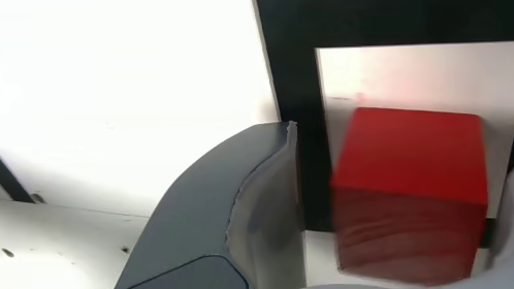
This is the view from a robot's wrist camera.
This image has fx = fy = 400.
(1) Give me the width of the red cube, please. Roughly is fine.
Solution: approx. 4 centimeters
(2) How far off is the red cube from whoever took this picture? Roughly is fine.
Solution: approx. 11 centimeters
